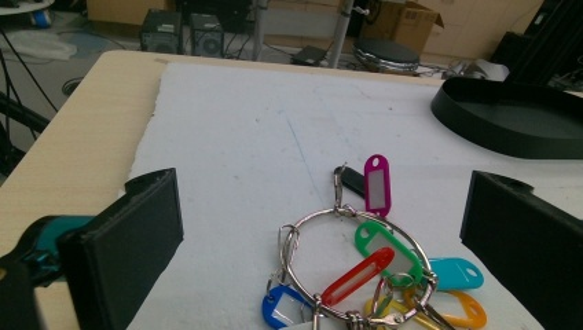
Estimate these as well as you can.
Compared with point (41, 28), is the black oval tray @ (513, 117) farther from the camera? No.
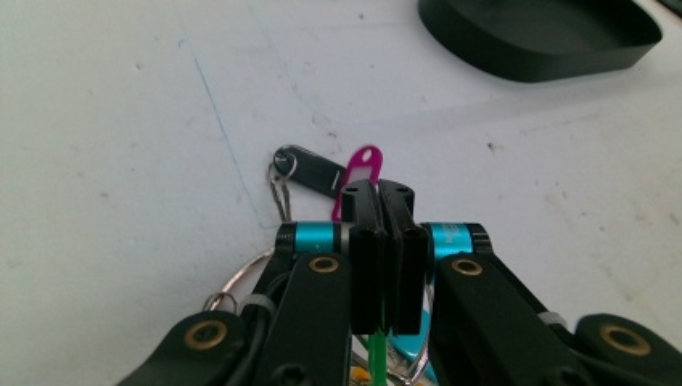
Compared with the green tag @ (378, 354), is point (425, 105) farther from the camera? Yes.
